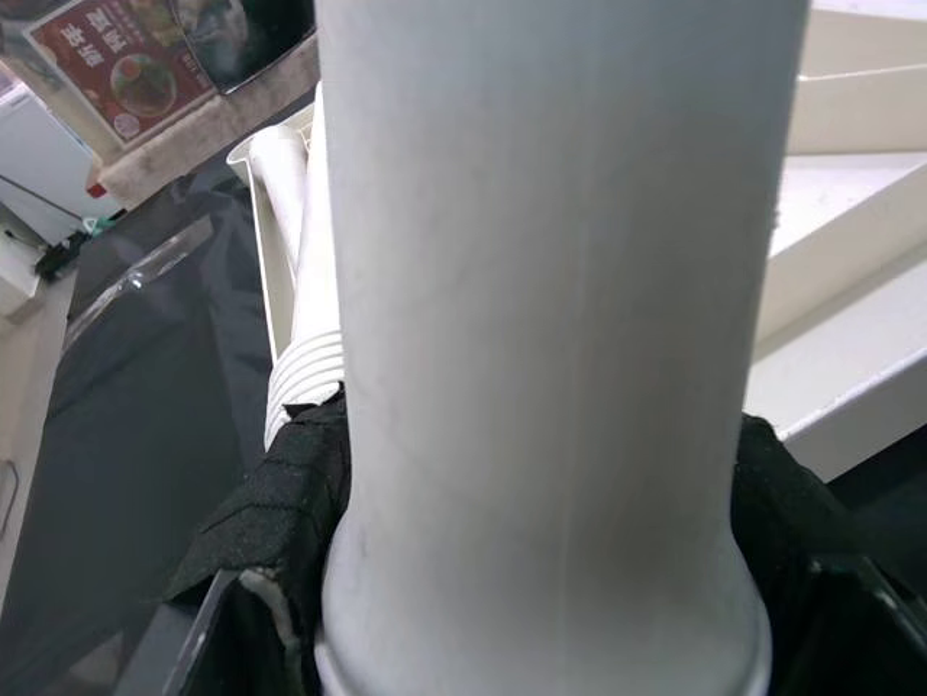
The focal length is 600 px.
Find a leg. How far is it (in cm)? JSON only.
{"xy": [551, 292], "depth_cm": 5.6}
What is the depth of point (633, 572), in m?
0.061
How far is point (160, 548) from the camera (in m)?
0.282
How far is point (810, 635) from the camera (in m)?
0.062
